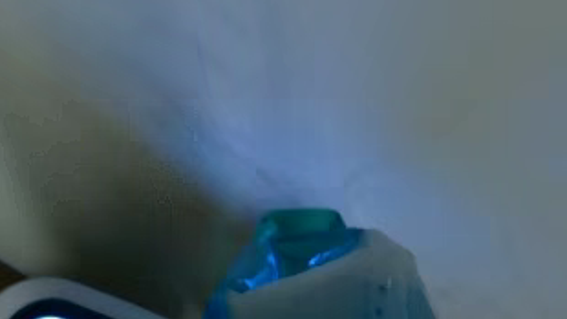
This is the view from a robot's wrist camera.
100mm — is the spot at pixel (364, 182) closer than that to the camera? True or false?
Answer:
false
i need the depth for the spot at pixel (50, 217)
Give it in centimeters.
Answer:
25cm
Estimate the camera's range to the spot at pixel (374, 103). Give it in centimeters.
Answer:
19cm
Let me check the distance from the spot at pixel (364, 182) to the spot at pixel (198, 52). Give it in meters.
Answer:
0.07m
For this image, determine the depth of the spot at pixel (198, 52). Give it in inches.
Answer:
7in
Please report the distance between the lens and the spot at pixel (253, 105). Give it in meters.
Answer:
0.20m
